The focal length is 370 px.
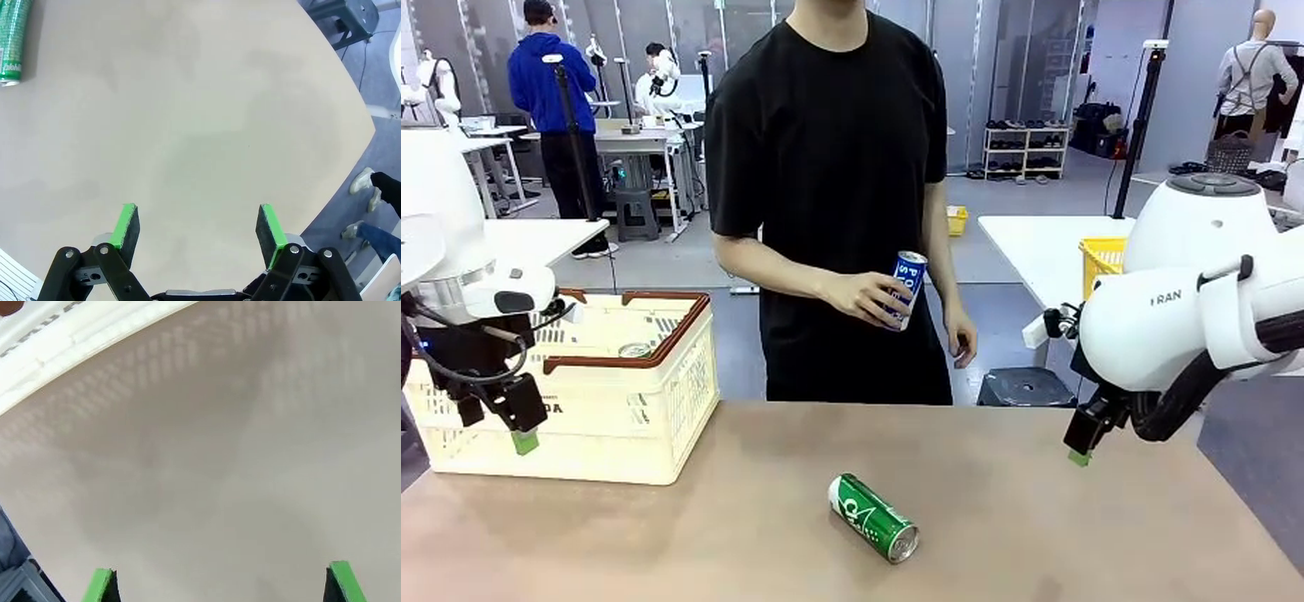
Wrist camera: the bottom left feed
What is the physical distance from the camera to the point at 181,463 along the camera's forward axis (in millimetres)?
316

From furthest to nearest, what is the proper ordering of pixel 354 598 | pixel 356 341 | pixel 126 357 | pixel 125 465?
pixel 125 465 > pixel 126 357 > pixel 356 341 > pixel 354 598

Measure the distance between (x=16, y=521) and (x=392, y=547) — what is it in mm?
384

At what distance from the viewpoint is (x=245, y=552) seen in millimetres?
333

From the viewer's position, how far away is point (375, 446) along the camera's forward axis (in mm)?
290

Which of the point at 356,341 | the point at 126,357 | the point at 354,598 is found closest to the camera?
the point at 354,598

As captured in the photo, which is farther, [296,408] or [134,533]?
[134,533]

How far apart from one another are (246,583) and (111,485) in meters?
0.159

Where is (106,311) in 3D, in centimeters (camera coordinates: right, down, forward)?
(-5.3, -7.8, 19.4)

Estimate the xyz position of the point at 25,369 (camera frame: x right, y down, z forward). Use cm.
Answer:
(-11.1, -5.3, 21.3)

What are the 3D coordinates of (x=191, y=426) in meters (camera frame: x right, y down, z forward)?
(-0.007, -0.021, 0.306)

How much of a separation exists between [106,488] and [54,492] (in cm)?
5.7

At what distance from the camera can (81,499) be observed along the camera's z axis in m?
0.340

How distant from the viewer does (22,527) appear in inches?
14.21

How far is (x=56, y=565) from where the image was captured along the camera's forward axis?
0.369 meters

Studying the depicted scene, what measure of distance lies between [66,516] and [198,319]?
0.222 meters

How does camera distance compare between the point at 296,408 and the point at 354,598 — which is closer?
the point at 354,598

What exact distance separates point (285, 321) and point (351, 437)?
10.9cm

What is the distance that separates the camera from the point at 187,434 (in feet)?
1.013

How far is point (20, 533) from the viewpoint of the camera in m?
0.364

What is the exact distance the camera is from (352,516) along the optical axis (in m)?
0.309

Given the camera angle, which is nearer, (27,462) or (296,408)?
(296,408)

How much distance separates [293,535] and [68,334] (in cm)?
24.9
